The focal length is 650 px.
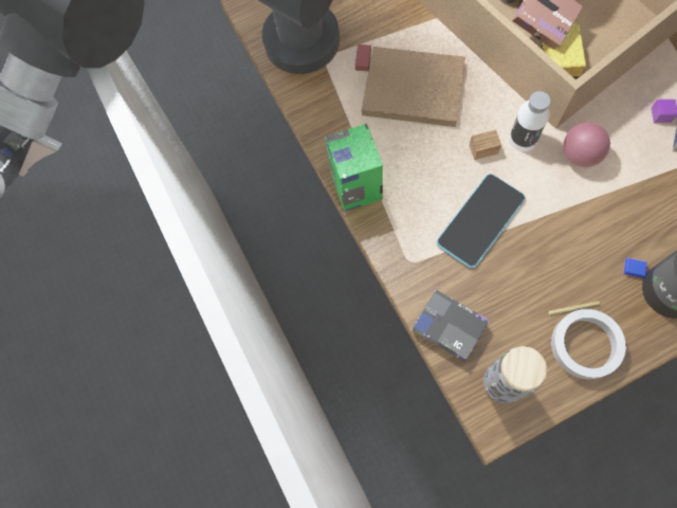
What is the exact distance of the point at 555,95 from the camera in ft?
3.358

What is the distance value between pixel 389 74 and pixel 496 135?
214mm

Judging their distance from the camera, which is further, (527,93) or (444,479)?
(444,479)

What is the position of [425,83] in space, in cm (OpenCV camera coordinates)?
(14.9, -29.1, 110.4)

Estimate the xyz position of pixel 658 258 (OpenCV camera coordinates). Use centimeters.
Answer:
(49.7, 0.7, 100.6)

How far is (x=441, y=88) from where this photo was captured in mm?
1099

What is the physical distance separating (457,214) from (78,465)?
3.858 ft

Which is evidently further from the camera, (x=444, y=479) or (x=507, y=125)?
(x=444, y=479)

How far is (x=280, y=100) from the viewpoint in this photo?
1136 mm

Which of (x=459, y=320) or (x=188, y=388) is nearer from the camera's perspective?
(x=459, y=320)

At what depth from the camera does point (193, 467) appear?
1596 mm

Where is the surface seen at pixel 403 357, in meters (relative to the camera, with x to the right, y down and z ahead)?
(0.166, 0.263, 1.649)

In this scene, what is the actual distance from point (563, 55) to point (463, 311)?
471 millimetres

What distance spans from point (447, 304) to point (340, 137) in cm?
29.8

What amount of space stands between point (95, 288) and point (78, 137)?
18.72 inches

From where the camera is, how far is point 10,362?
1708 mm

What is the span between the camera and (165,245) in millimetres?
1785

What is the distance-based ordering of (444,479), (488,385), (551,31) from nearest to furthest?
(488,385) → (551,31) → (444,479)

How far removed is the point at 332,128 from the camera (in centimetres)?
111.2

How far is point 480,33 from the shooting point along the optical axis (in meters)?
1.083

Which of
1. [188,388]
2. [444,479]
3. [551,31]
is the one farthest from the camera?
[188,388]

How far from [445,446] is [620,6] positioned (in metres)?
1.029

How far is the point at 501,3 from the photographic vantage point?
3.826 ft
